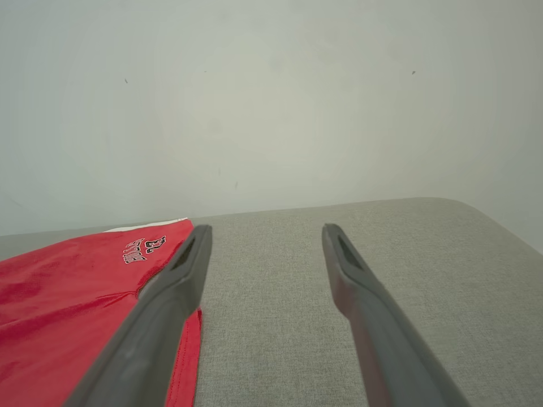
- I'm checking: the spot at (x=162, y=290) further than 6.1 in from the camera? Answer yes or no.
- no
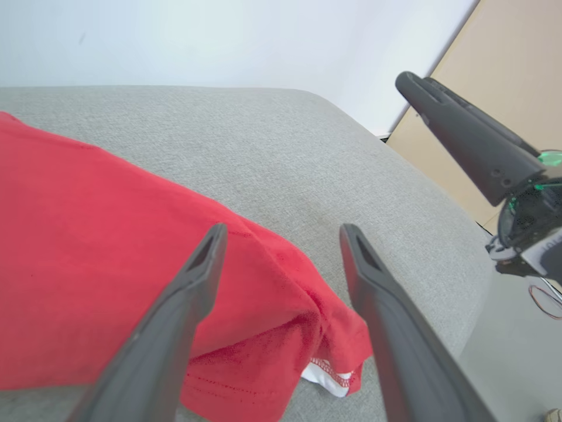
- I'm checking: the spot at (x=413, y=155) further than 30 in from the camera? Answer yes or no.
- yes
